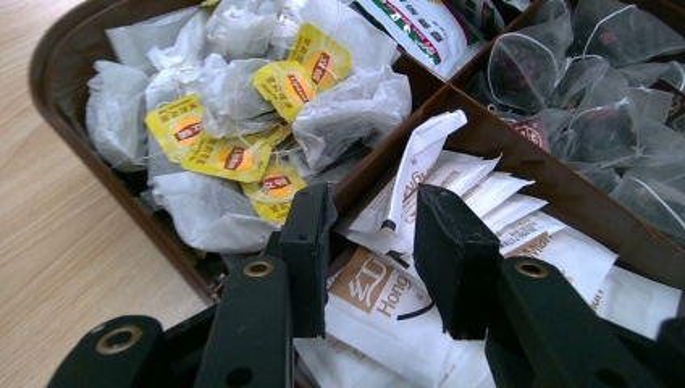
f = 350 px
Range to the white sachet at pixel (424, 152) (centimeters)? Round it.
15 centimeters.
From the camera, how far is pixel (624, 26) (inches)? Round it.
7 inches.
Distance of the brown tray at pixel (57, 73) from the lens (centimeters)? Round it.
13 centimeters.
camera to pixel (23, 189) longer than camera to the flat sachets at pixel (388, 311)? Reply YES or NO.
YES.
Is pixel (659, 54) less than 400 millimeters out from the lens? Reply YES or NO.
YES.
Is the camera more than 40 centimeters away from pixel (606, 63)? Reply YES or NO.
NO.
